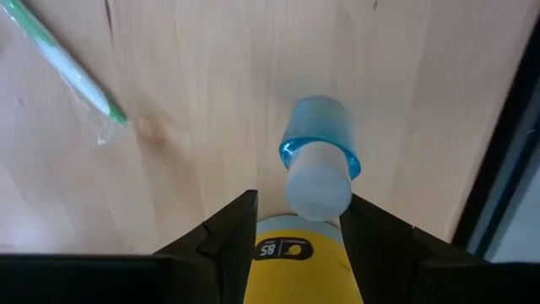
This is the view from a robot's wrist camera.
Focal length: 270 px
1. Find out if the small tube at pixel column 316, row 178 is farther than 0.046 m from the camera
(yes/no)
Yes
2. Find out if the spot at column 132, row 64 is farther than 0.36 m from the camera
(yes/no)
No
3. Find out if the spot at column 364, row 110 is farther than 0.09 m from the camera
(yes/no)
Yes
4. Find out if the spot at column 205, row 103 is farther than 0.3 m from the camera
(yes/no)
No
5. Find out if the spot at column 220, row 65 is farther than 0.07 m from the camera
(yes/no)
Yes
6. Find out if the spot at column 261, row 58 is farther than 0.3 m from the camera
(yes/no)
No
